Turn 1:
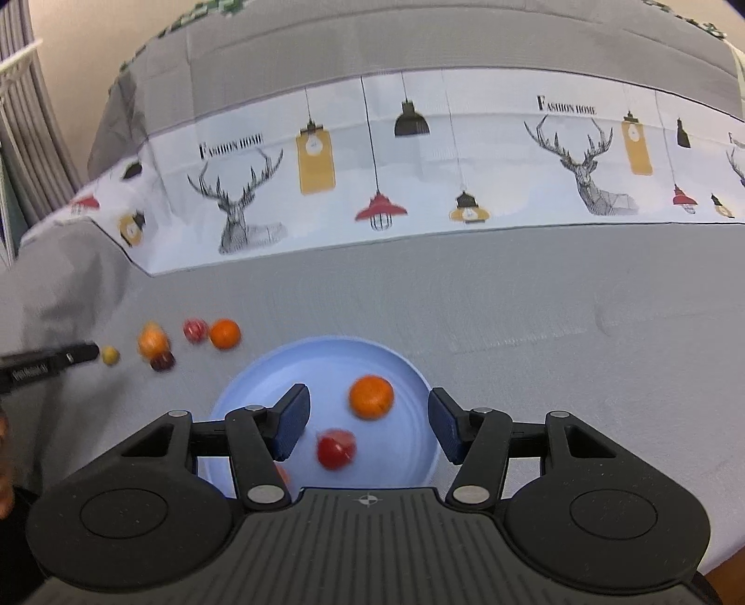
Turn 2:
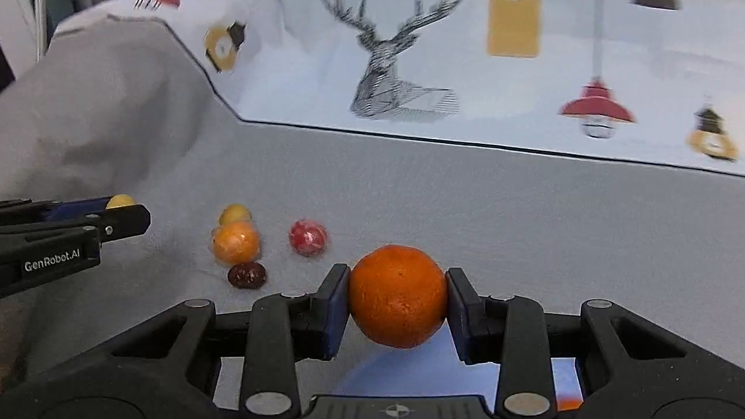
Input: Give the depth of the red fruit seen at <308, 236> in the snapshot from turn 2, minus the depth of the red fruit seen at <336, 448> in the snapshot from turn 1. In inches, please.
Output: 3.6 inches.
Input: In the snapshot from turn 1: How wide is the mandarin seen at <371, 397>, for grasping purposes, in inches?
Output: 1.5 inches.
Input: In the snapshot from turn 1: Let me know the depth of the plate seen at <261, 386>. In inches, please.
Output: 12.7 inches.
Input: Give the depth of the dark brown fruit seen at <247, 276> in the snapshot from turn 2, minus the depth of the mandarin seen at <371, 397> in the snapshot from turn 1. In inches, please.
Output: 1.9 inches.
